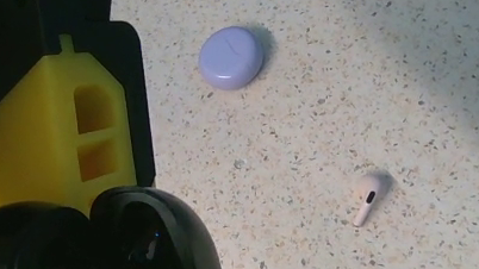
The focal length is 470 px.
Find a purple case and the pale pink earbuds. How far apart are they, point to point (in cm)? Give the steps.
Purple case: pixel (231, 57), depth ~ 33.8 cm
Pale pink earbuds: pixel (367, 198), depth ~ 27.4 cm
Offset in the image plane ~ 12.4 cm
Depth offset = 33.8 - 27.4 = 6.4 cm
Distance = sqrt(offset in the image plane**2 + depth offset**2) = sqrt(12.4**2 + 6.4**2) = 14.0 cm
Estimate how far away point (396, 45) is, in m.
0.312
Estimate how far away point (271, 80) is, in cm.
34.2
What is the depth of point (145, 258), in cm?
8.7
